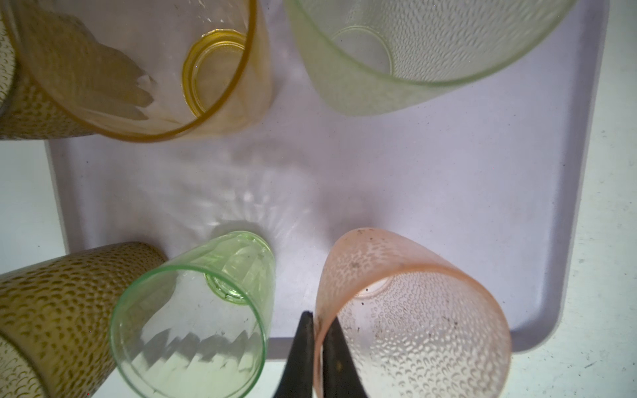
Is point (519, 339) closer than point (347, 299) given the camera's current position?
No

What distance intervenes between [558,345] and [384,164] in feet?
0.715

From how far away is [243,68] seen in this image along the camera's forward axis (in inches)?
2.88

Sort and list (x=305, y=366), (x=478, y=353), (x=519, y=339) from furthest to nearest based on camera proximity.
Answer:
1. (x=519, y=339)
2. (x=478, y=353)
3. (x=305, y=366)

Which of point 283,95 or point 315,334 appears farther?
point 283,95

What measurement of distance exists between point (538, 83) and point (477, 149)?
5.8 centimetres

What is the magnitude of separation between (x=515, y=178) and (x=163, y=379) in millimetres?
258

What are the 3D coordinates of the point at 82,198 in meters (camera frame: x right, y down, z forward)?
(-0.179, 0.004, 0.170)

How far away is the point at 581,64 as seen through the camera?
15.4 centimetres

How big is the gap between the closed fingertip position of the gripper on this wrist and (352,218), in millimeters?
90

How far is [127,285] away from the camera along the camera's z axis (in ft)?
0.446

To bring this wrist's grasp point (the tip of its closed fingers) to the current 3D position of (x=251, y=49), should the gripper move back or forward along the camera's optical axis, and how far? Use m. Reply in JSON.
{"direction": "back", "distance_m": 0.022}

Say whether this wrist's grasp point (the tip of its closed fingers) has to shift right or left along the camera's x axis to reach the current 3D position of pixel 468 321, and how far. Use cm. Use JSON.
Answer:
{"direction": "right", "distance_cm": 6.7}

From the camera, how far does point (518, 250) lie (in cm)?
17.7

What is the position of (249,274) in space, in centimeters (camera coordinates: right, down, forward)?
(-3.7, 4.1, 12.2)

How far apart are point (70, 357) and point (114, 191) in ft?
0.361

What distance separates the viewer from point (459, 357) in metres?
0.097

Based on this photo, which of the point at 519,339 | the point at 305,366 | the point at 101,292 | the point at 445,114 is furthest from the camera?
the point at 519,339

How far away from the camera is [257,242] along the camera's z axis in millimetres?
170

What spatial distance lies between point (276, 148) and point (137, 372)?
0.142m

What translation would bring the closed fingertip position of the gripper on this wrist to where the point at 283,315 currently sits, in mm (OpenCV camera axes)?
(-28, 45, 94)

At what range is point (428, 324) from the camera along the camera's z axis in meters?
0.117

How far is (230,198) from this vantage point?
17.2 cm

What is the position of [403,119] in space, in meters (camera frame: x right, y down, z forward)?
(0.062, -0.050, 0.161)

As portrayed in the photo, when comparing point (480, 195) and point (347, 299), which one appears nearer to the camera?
point (347, 299)

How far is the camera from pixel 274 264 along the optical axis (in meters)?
0.176

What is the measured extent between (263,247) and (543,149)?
219 mm
